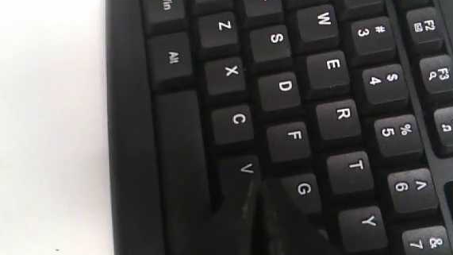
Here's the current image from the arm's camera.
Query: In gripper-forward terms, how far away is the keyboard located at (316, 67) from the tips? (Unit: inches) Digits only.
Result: 1.7
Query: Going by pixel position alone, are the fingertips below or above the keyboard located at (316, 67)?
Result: below
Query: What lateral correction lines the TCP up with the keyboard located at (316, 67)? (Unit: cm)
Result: right: 2.3
